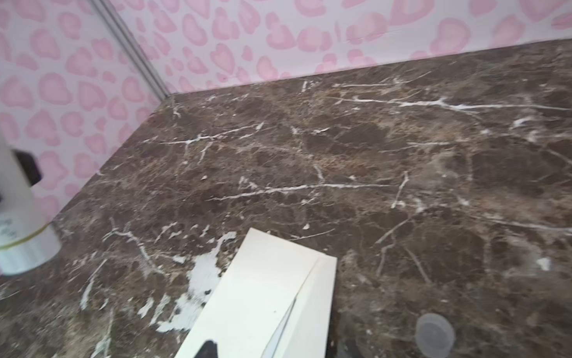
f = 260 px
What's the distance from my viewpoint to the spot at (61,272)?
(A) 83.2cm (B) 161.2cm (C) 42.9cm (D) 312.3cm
C
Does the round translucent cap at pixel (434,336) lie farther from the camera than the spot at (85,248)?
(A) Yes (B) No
B
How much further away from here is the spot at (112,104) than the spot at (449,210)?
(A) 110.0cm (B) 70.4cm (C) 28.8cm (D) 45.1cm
D
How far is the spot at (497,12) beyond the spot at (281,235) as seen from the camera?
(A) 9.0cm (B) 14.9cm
A
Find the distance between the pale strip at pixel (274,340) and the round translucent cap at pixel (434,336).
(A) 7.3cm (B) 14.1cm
B
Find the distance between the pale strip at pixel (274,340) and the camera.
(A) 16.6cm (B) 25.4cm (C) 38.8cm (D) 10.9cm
B
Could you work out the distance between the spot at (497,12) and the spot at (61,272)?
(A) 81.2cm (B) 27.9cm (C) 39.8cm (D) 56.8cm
A
